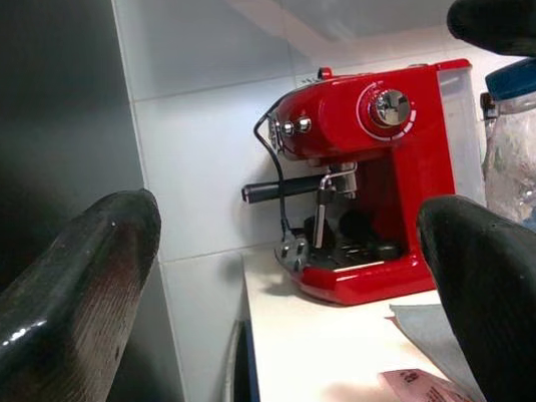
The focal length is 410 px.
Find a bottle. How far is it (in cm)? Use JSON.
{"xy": [530, 158], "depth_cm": 17.7}
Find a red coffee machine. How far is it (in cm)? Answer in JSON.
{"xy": [370, 127], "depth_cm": 48.3}
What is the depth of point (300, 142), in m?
0.519
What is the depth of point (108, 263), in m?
0.069
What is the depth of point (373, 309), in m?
0.459
